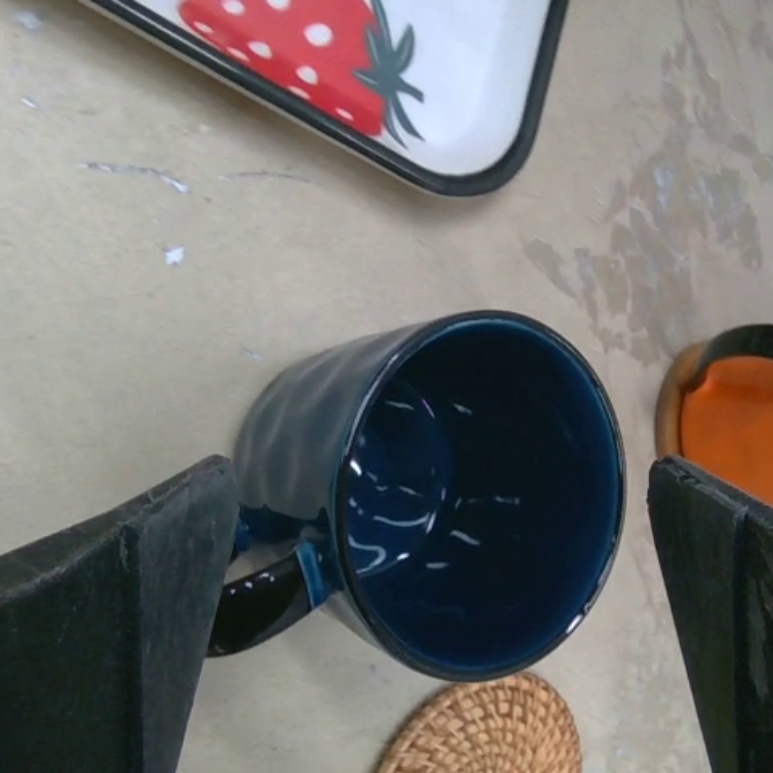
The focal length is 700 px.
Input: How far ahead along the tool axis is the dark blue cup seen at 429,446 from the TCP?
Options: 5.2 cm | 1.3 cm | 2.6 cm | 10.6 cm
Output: 5.2 cm
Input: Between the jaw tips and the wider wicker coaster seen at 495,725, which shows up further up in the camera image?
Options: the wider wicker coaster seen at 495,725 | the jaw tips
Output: the jaw tips
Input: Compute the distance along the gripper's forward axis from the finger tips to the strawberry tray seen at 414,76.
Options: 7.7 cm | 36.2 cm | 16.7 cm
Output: 16.7 cm
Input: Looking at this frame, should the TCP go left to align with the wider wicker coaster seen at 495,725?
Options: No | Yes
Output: No
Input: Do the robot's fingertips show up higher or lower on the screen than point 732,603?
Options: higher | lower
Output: higher
